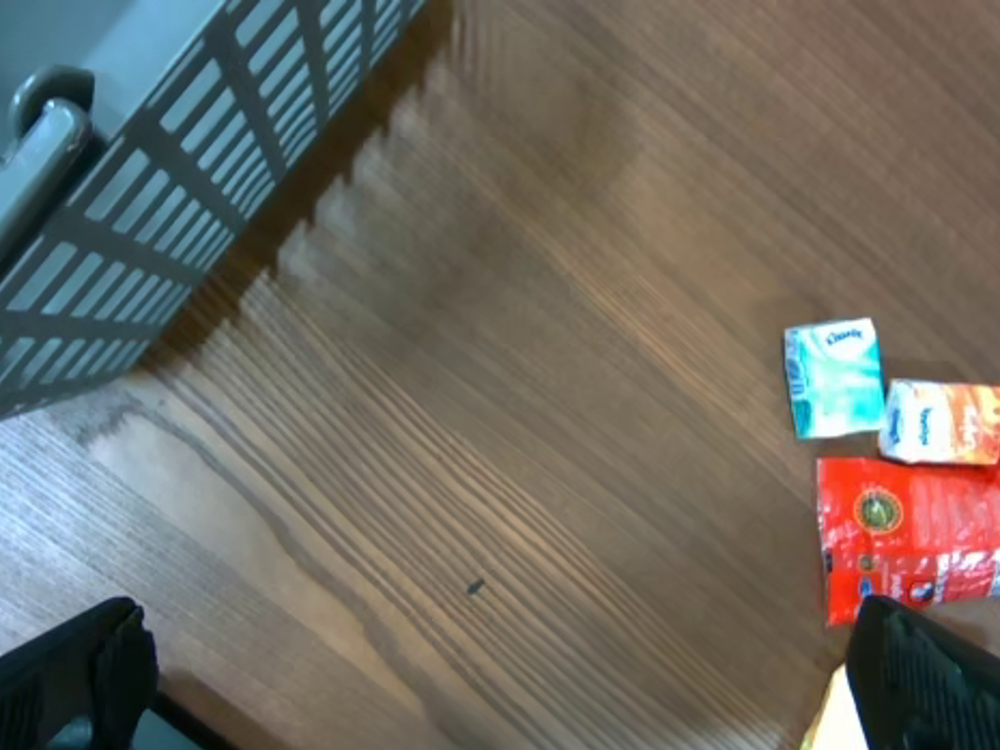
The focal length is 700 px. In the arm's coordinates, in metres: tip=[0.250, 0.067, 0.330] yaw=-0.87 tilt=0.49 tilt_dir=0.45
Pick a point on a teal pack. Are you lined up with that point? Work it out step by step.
Teal pack: at (833, 362)
Where the gripper would land: (430, 450)
Error right in the image ≈ 0.251 m
Error up in the image ≈ 0.057 m
Image right, in the arm's axes = (cos(yaw), sin(yaw)) = (cos(-0.87), sin(-0.87)) = (0.645, -0.764)
Image up, in the arm's axes = (-sin(yaw), cos(yaw)) = (0.764, 0.645)
Move = error right × image right + error up × image up = 0.251 × (0.645, -0.764) + 0.057 × (0.764, 0.645) = (0.205, -0.155) m
Goal = tip + move = (0.250, 0.067) + (0.205, -0.155) = (0.455, -0.088) m
Distance to move = √(0.205² + (-0.155)²) = 0.257 m
Lined up (within 0.02 m)? 0.257 ≥ 0.02, so no
